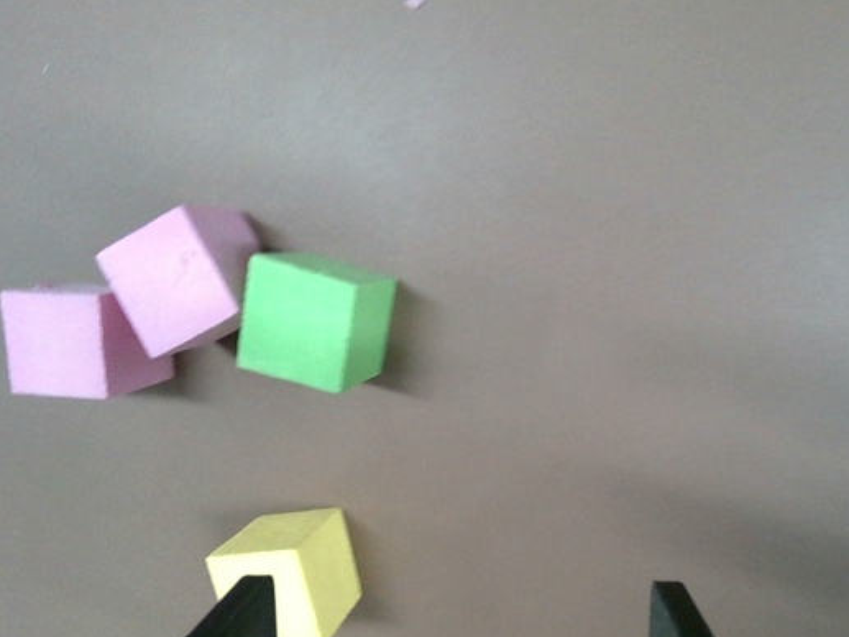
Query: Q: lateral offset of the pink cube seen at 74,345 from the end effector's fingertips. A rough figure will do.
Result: 23 centimetres left
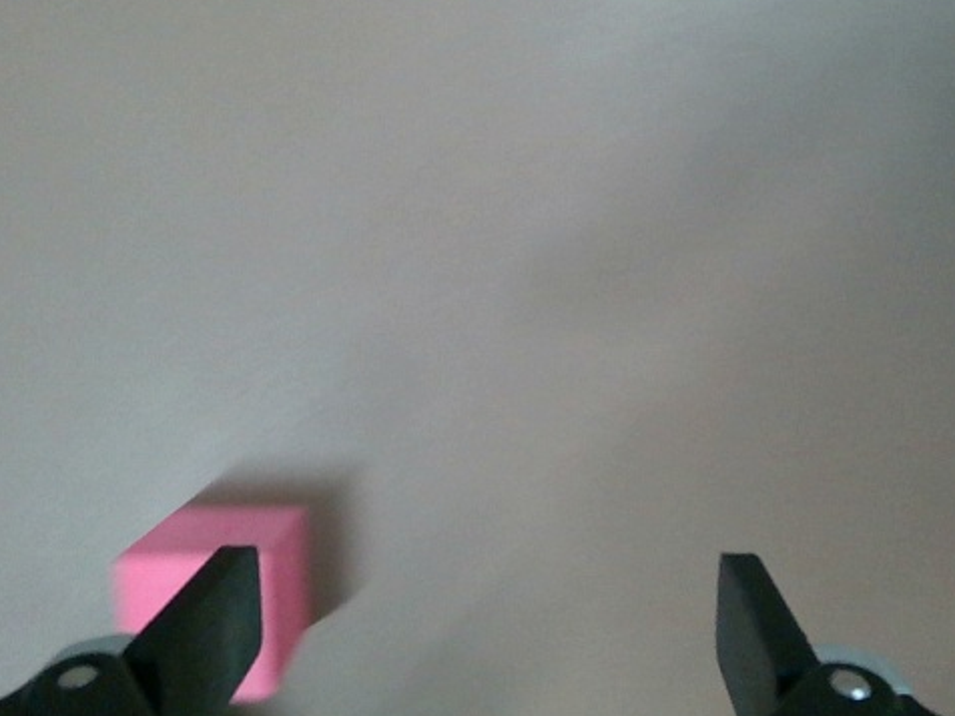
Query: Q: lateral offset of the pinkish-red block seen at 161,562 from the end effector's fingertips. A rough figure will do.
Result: 14 centimetres left
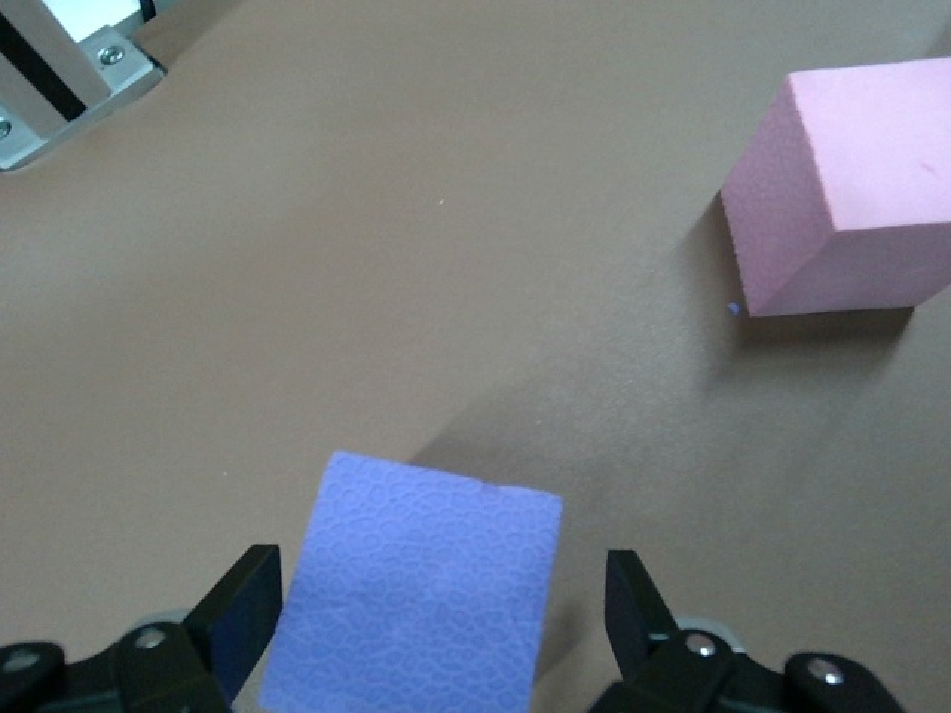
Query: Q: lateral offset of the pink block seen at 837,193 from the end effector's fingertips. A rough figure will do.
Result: 11 centimetres right
